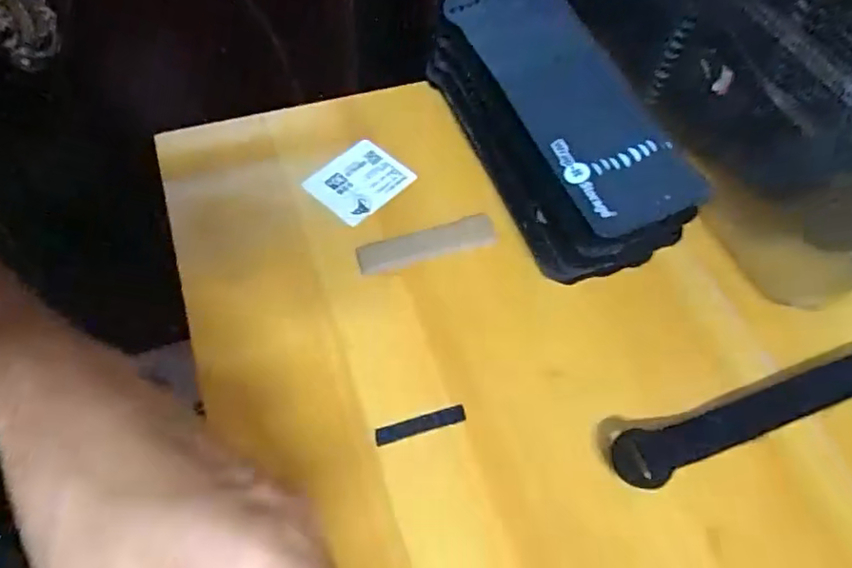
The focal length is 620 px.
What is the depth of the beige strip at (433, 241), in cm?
38.4
